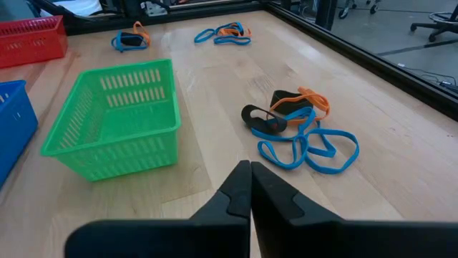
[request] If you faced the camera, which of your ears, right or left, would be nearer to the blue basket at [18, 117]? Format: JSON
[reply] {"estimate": "right"}
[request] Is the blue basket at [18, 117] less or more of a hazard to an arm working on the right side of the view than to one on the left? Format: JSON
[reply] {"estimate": "less"}
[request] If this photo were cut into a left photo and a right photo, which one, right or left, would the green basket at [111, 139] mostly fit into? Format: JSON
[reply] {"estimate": "left"}
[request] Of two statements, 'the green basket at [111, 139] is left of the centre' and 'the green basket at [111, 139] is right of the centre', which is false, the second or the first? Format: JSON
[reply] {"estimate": "the second"}
